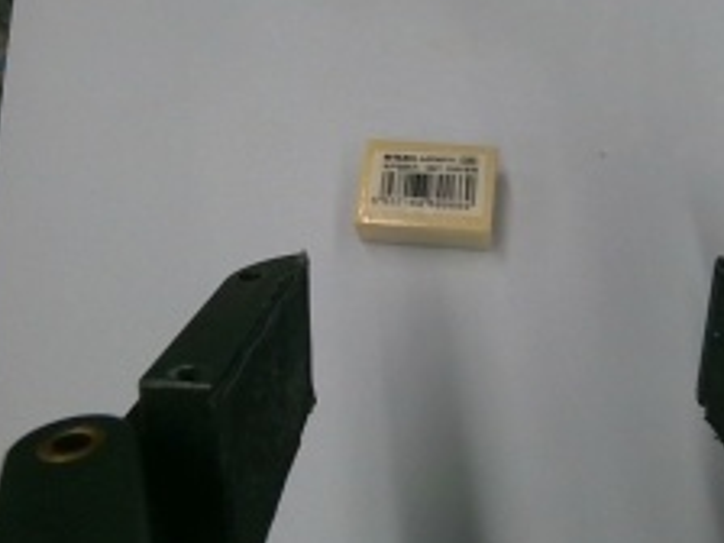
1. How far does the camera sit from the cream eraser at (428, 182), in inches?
Around 6.5 inches.
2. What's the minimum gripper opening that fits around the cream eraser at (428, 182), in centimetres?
Approximately 3.1 centimetres.
